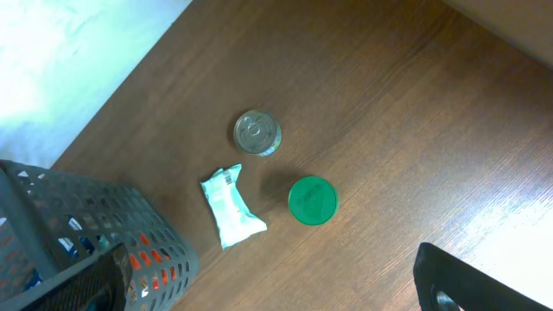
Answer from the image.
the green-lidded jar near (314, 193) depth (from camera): 14.8 inches
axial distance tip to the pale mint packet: 11.5 inches
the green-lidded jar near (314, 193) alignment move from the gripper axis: 2.0 inches right and 5.2 inches down
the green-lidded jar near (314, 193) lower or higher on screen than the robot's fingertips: higher
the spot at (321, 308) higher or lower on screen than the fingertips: lower
